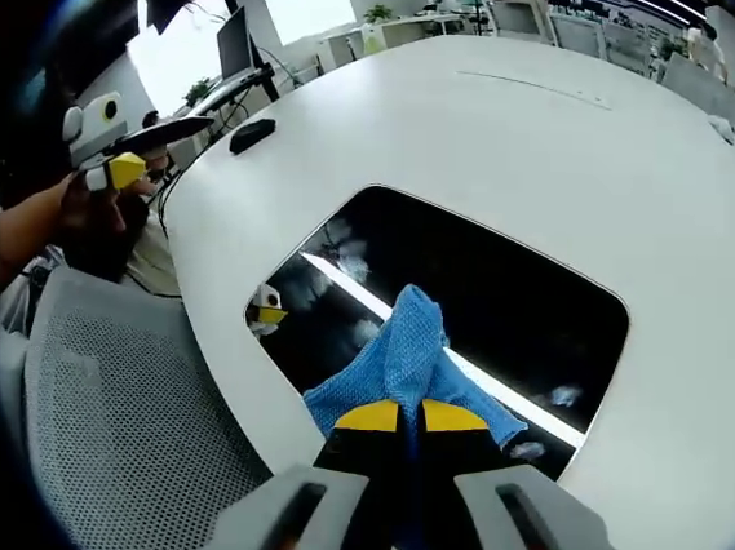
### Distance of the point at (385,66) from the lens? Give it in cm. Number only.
55.6

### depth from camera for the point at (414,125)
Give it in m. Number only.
0.293

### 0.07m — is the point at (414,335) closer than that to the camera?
No.

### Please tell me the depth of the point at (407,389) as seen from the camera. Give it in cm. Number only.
9.9

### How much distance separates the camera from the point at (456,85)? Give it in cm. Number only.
35.9

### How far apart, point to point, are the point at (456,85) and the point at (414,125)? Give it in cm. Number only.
17.6

